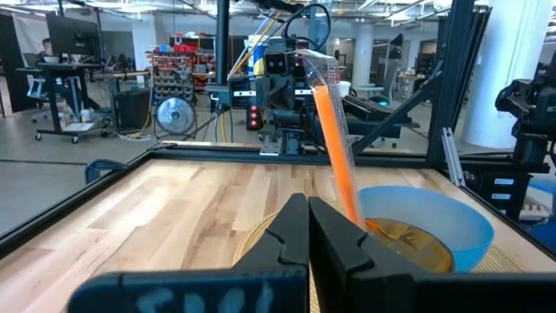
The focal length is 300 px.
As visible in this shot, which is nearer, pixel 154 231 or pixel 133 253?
pixel 133 253

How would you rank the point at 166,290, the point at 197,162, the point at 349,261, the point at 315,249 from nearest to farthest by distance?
1. the point at 166,290
2. the point at 349,261
3. the point at 315,249
4. the point at 197,162

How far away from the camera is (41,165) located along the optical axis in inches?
93.67

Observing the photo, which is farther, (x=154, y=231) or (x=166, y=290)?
(x=154, y=231)

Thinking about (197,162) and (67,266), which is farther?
(197,162)

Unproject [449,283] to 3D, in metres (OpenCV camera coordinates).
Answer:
(0.020, 0.015, 0.035)

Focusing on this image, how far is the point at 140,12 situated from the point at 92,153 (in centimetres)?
192.0

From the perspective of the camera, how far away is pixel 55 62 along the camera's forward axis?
3357mm

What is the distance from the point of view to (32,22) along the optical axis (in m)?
3.583

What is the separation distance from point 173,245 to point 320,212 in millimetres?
294

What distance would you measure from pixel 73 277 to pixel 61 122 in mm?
3726

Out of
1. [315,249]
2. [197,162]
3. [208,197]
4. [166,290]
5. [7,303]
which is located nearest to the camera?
[166,290]

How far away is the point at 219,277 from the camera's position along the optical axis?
0.116 feet

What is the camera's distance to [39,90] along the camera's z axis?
138.19 inches

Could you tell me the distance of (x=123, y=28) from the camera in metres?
3.679

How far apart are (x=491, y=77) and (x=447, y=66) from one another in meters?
3.598

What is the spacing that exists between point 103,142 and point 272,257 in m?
3.236

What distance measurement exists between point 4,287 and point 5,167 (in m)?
2.787

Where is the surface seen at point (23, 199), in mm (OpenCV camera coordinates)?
(-1620, 275, 1937)

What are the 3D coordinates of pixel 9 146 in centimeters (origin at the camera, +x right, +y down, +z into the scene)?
(-244.0, -9.3, 276.6)

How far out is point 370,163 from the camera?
54.6 centimetres

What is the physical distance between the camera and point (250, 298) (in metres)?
0.036

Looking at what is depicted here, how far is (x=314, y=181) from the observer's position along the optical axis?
18.64 inches
